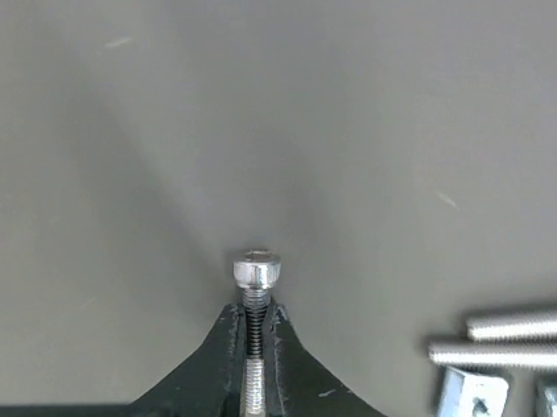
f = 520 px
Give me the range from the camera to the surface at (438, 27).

Roughly 13.9 centimetres

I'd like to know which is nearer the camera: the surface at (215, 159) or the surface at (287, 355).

The surface at (287, 355)

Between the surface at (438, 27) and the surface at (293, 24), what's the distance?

Roughly 3.8 centimetres

